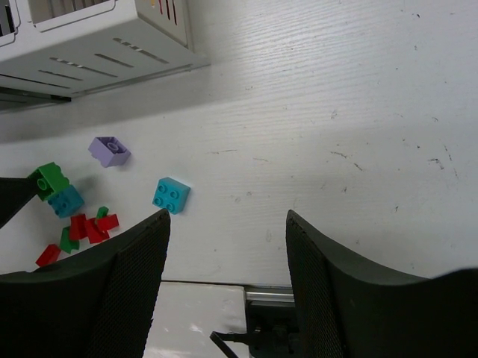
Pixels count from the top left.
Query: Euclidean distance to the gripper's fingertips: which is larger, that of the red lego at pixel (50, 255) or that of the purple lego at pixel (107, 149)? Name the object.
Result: red lego
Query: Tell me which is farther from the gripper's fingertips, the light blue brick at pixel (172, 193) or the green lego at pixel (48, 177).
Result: green lego
